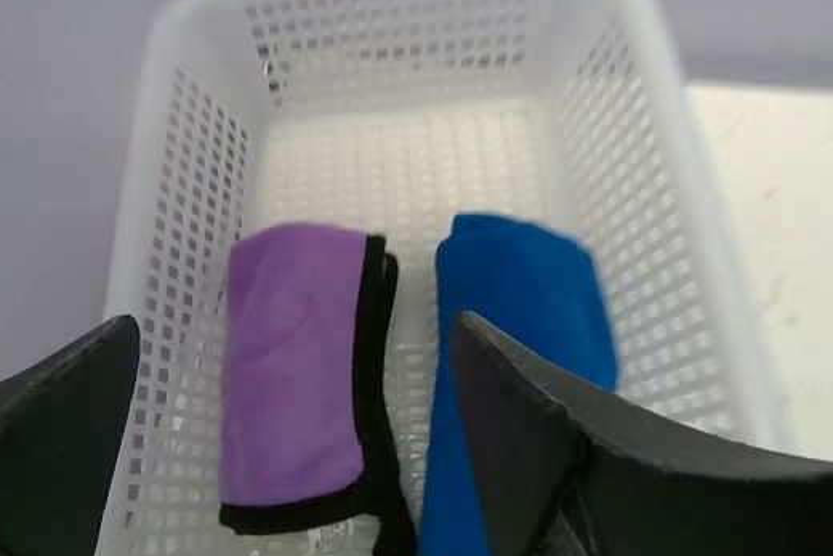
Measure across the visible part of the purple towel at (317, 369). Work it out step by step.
Physical span ≈ 14.4 cm
Opposite edges: (317, 225), (317, 526)
Span in pixels = 526 − 225 = 301 px
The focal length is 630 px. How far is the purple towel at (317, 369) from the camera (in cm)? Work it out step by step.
Depth = focal length × physical span / span in pixels = 630 × 14.4 / 301 = 30.1 cm
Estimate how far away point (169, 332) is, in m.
0.318
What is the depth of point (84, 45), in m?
0.295
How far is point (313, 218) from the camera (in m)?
0.400
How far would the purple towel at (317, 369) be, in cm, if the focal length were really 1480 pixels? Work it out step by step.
Depth = focal length × physical span / span in pixels = 1480 × 14.4 / 301 = 70.8 cm
